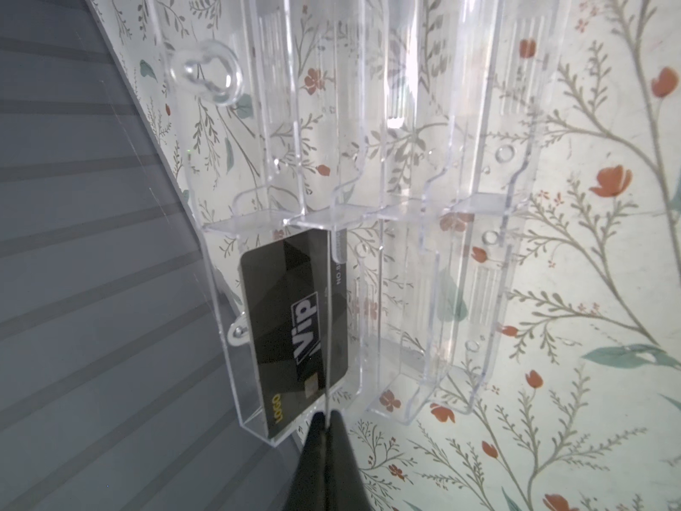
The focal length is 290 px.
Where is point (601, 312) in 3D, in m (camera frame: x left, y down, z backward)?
(-0.114, 0.023, -0.130)

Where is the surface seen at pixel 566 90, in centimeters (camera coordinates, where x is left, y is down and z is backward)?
(-8.6, -5.9, -11.3)

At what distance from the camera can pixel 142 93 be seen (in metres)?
0.27

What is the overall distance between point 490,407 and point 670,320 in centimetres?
9.3

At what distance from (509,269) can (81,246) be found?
0.34 metres

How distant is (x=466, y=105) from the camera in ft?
0.43

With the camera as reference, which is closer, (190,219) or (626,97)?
(626,97)

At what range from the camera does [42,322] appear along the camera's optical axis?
225 millimetres

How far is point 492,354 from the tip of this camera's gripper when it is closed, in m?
0.11

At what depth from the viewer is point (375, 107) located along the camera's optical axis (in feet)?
0.50

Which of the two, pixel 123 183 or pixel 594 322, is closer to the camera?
pixel 594 322

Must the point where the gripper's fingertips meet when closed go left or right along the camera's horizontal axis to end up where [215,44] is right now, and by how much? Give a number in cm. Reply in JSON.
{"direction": "left", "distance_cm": 8.4}

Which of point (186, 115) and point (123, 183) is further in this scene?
point (123, 183)

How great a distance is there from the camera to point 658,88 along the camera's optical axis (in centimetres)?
10.1

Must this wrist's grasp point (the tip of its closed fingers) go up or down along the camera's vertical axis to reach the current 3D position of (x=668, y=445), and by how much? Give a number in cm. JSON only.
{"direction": "down", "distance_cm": 2.8}

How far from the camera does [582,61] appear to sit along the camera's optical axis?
108mm

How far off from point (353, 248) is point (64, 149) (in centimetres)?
29.4

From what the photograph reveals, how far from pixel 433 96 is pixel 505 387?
0.494 feet

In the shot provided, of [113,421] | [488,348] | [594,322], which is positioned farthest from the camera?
[113,421]

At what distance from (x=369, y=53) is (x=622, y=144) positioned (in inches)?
4.44

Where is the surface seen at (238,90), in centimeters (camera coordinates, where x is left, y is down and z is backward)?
(7.2, -11.0, -20.1)

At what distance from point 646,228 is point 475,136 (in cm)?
7.2

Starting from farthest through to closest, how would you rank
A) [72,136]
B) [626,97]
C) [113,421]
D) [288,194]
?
[72,136] → [113,421] → [288,194] → [626,97]

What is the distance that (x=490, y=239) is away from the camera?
0.14m

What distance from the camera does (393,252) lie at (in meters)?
0.18

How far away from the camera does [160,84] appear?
249 mm

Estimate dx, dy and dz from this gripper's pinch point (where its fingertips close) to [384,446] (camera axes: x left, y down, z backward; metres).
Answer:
(-0.039, 0.098, -0.144)
